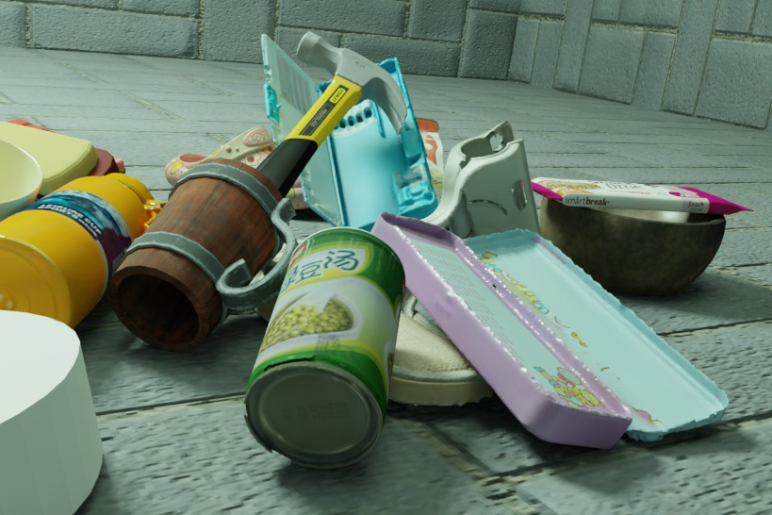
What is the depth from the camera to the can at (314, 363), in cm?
44.3
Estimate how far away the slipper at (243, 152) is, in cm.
92.7
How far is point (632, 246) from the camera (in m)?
0.76
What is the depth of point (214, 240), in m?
0.50
